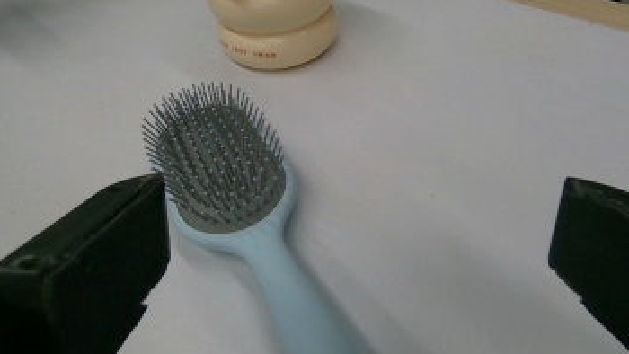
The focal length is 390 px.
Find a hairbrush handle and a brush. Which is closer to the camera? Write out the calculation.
Hairbrush handle: pixel (320, 347), depth: about 17.4 cm
Brush: pixel (212, 142), depth: about 21.9 cm
Depths: 17.4 < 21.9
Closer to the camera: hairbrush handle
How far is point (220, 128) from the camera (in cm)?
22.9
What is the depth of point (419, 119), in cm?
27.0
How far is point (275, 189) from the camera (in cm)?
21.1
